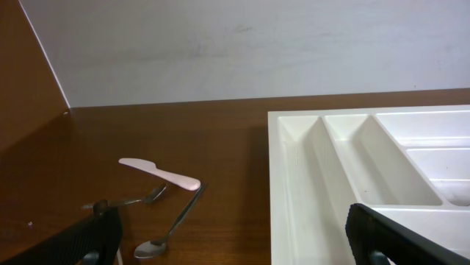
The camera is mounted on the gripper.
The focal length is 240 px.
Question: How far apart are the fingertips and the pale pink plastic knife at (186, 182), in centimetres? Tell me briefly.
Answer: Approximately 27.9 cm.

Question: Give the up/down error between the gripper's forward axis and the metal spoon at (150, 249), measured in the wrist camera view. I need it in centimetres. Tell me briefly.
Answer: 16.3 cm down relative to the gripper axis.

Question: Determine the left-right offset of the metal spoon at (150, 249) from the fingertips. I need it in centimetres. Reply in plain English.
Answer: 9.5 cm left to line up with the metal spoon at (150, 249).

Question: how far sideways is the tray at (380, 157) from the tool tip
I need it in centimetres. Tell me briefly.
Answer: Best guess: 21.5 cm right.

